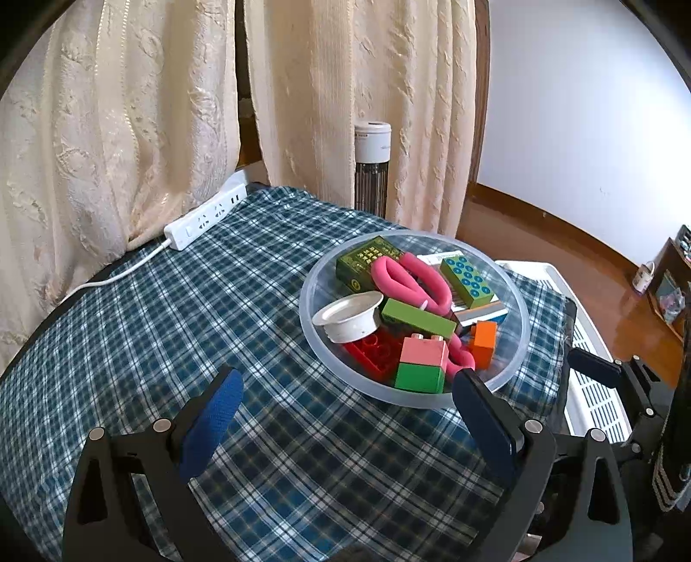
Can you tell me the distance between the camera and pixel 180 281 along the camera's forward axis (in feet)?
1.04

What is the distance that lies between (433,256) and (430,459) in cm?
20.8

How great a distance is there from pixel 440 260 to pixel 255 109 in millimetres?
467

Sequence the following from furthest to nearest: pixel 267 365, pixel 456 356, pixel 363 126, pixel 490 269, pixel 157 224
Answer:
pixel 363 126
pixel 157 224
pixel 490 269
pixel 267 365
pixel 456 356

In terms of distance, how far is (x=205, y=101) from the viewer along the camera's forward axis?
0.899 ft

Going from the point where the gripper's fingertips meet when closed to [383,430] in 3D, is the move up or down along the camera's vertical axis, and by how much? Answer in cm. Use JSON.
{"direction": "down", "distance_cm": 7.0}

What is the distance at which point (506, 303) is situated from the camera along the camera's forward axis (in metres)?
0.25

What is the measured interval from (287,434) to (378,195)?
64.3 cm

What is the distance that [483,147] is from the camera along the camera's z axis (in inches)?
75.73

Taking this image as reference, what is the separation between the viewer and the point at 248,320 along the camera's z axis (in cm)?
26.5

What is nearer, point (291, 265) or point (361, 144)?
point (291, 265)

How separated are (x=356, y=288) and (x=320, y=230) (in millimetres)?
156

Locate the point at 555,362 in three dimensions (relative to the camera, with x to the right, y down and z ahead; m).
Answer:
(0.213, 0.071, 0.202)

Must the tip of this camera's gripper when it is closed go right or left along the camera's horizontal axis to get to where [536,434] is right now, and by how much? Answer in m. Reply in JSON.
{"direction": "right", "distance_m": 0.060}

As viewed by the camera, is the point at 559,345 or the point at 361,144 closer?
the point at 559,345

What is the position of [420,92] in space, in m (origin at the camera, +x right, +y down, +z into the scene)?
(0.279, -0.758, 0.766)

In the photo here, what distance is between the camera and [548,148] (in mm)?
1518

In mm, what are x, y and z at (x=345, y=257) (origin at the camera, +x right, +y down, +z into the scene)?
(-1, -37, 277)

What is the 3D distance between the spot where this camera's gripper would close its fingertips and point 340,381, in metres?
0.09

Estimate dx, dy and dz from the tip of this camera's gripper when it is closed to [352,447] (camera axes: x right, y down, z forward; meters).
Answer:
(0.004, 0.079, 0.043)

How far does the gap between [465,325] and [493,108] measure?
2451 mm

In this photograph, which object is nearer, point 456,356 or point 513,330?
point 456,356

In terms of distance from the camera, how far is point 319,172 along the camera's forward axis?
1.855 ft

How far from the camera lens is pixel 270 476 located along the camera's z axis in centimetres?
15.5

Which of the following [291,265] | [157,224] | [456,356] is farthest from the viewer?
[157,224]

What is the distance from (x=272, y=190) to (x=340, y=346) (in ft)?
1.26

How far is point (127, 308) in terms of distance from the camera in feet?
0.93
